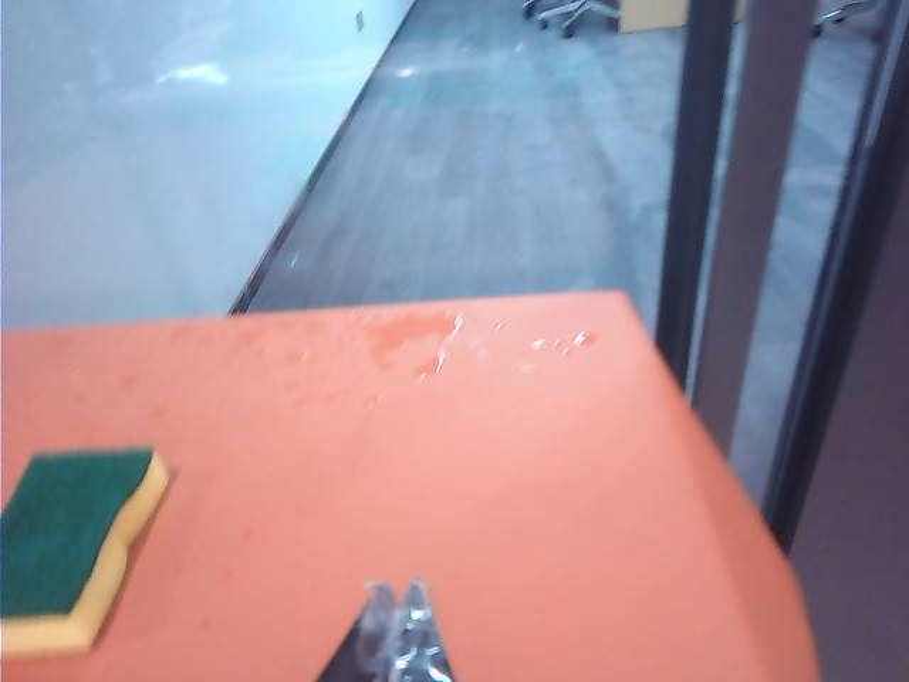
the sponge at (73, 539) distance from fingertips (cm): 29.1
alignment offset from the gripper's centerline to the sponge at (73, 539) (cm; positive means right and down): -18.4, 16.6
